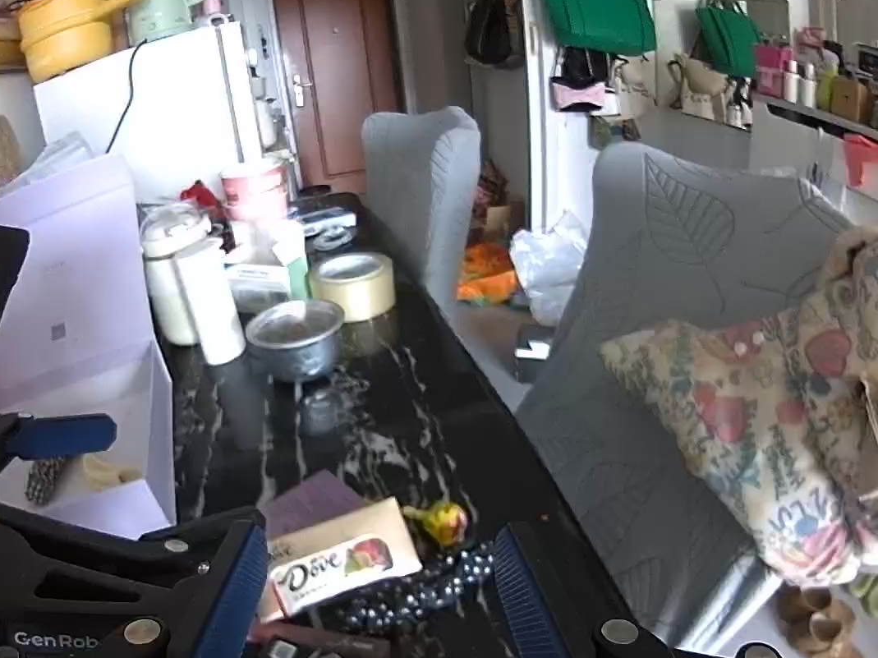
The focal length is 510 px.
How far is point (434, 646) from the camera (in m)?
0.265
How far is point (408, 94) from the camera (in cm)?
334.2
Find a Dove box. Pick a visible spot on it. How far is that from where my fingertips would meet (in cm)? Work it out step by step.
Where the fingertips would meet: pixel (385, 537), depth ~ 12.9 cm
Dove box: pixel (347, 568), depth ~ 27.3 cm
Ahead = object depth - fingertip depth = 27.3 - 12.9 = 14.4 cm
Right of the fingertips ~ -2.0 cm
Down from the fingertips ~ 6.0 cm
Total distance = sqrt(ahead**2 + right**2 + down**2) = sqrt(14.4**2 + (-2.0)**2 + 6.0**2) = 15.7 cm
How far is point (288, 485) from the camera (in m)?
0.384
